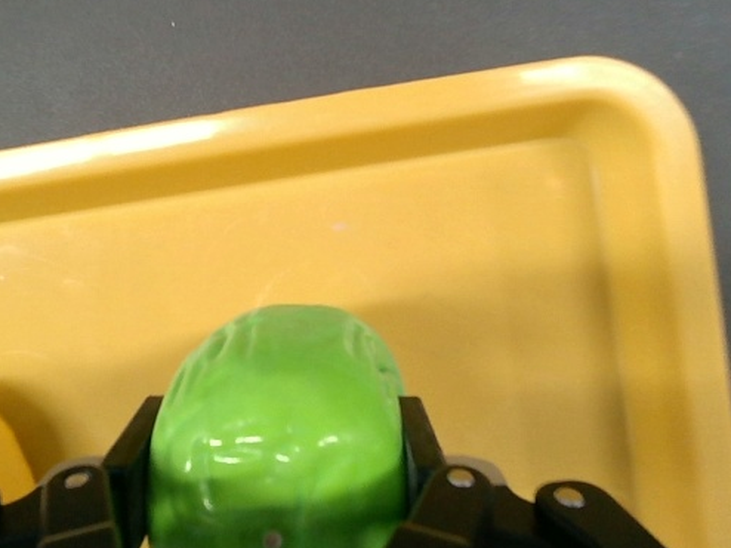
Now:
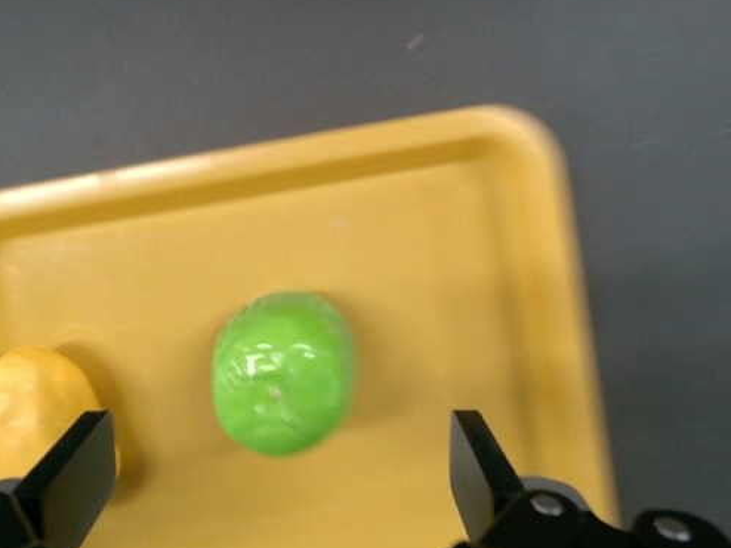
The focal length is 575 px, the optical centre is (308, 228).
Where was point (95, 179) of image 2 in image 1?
[25, 154]
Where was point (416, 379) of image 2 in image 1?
[474, 442]
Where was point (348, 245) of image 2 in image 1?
[382, 252]
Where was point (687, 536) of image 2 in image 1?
on the gripper
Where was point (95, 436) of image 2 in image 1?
on the gripper
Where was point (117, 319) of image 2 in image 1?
[61, 349]
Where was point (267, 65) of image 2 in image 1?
[272, 0]
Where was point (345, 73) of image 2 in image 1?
[382, 12]
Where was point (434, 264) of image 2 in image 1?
[502, 281]
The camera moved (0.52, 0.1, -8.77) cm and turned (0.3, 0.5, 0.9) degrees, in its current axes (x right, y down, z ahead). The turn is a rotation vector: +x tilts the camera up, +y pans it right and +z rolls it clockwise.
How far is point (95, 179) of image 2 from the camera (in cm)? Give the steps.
Same point in image 1: (25, 154)
Lens distortion: small
Corrected for the turn = (25, 154) rotated by (-0.3, -0.5, -0.9) degrees = (18, 161)
Parallax in x = 18 - 95 = -77 px
Pixels from centre = 18 - 308 = -290 px
Depth = (focal length × move right - pixels from centre × move ahead) / parallax = (575 × 0.52 - (-290) × (-8.77)) / (-77) = (299 - 2543.3) / (-77) = -2244.3 / (-77) = 29.1 cm
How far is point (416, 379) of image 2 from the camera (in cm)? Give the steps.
Same point in image 1: (474, 442)
Lens distortion: small
Corrected for the turn = (474, 442) rotated by (-0.3, -0.5, -0.9) degrees = (472, 442)
Parallax in y = 442 - 379 = 63 px
Pixels from centre = 442 - 228 = 214 px
Depth = (focal length × move down - pixels from centre × move ahead) / parallax = (575 × 0.1 - 214 × (-8.77)) / 63 = (57.5 - (-1876.78)) / 63 = 1934.28 / 63 = 30.7 cm
